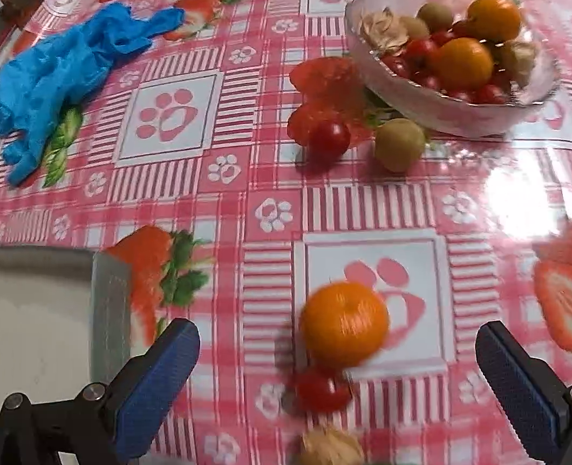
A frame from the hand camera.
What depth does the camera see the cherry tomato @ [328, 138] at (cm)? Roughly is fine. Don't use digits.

sixteen centimetres

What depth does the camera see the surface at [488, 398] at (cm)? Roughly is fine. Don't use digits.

thirteen centimetres

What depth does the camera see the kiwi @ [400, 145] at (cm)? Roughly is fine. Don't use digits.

fifteen centimetres

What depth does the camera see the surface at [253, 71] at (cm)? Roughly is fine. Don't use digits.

twenty-one centimetres

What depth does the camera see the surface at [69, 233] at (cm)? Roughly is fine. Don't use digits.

twenty centimetres

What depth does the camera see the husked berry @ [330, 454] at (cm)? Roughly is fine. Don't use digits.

eleven centimetres

